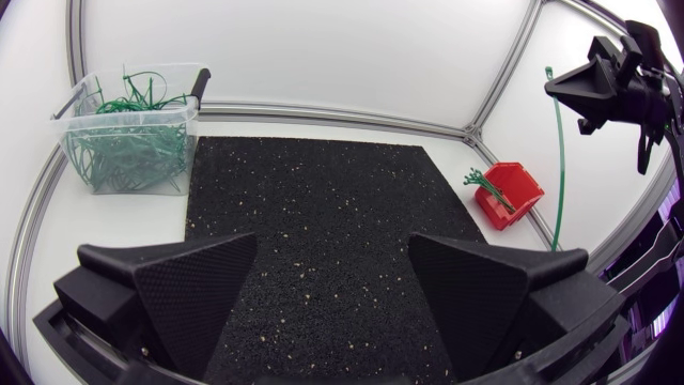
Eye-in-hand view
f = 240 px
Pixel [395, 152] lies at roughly 62.4 centimetres from the camera.
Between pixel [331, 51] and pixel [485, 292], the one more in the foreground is pixel [485, 292].
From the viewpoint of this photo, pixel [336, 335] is 26.4 centimetres away.
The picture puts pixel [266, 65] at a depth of 52.8 centimetres.
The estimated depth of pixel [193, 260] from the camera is 6.4 centimetres.
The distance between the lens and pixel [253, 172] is 43.1 centimetres.
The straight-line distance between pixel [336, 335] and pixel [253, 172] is 30.8 centimetres.
